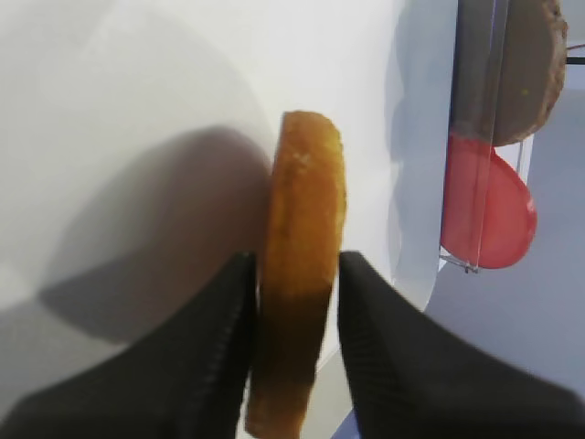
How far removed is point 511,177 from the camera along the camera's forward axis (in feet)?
0.850

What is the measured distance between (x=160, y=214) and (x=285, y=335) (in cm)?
5.6

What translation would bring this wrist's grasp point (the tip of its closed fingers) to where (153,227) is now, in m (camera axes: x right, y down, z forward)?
(-0.043, -0.019, 0.014)

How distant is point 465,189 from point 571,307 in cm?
143.5

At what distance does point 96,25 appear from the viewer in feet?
0.358

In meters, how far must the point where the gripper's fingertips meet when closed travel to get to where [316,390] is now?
0.145

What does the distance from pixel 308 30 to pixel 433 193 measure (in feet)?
0.498

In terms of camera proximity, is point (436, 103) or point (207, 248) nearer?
point (207, 248)

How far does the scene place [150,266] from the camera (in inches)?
5.41

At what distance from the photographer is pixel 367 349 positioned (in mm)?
86

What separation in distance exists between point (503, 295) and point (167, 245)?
1633mm

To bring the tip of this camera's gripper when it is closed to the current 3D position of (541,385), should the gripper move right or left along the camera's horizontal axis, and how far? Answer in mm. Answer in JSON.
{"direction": "right", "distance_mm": 31}

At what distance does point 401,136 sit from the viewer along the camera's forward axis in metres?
0.277

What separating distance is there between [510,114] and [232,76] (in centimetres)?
16.8

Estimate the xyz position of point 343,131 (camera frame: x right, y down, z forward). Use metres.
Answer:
(0.024, -0.033, 0.216)

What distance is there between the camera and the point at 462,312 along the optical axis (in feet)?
5.471

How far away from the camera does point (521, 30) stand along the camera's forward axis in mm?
229

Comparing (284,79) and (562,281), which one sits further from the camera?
(562,281)

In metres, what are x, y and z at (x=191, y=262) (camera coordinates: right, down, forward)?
(-0.034, 0.022, 0.151)

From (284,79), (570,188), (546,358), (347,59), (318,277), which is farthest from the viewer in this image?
(546,358)

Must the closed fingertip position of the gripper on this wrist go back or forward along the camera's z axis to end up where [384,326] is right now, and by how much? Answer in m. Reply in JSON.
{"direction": "back", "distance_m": 0.042}

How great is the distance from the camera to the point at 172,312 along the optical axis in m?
0.149

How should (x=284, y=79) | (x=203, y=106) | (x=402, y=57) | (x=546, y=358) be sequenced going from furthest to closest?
(x=546, y=358)
(x=402, y=57)
(x=284, y=79)
(x=203, y=106)

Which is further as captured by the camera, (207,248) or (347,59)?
(347,59)

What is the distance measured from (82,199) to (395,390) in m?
0.090

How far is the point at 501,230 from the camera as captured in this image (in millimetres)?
273

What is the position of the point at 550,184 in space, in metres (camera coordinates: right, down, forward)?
(0.760, -0.043, 1.336)
